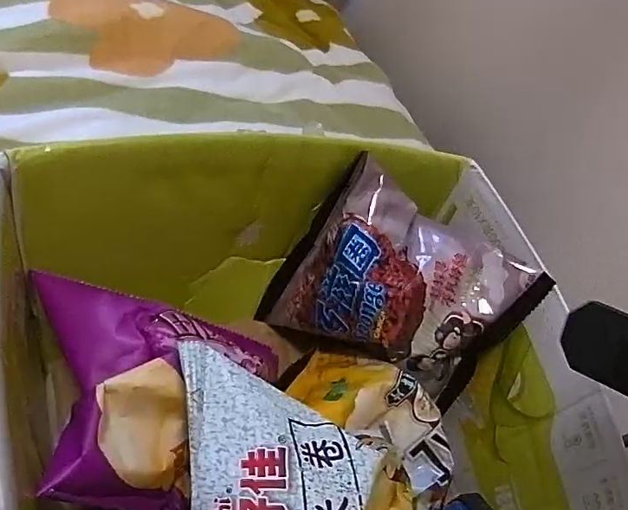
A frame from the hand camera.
(1) Find out if the purple bag at column 122, row 395 is farther than 40 cm from the camera
(Y/N)
Solution: N
(2) distance from camera to the mauve bag at column 399, row 287? No need to be exact.
Solution: Close to 25 cm.
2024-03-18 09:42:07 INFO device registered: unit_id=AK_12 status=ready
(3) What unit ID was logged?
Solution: The logged unit ID is AK_12.
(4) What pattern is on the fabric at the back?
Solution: It has green and white stripes with orange and brownish-yellow flowers.
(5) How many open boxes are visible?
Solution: Just one.
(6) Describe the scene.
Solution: An open box with a green inside holds several colourful snack packets, including purple, grey, yellow and brownish-pink ones. Behind it is a fabric cover with green and white stripes and flowers. A plain pale surface is on the right, with a dark object at the edge.
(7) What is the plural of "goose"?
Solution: The plural of "goose" is "geese".
(8) Camera-to-spot at pixel column 128, row 499 range? No need to be exact.
Solution: I'd say 16 cm.
(9) What distance separates the spot at pixel column 126, row 4 from the camera? No need to be exact.
Solution: 74 cm.
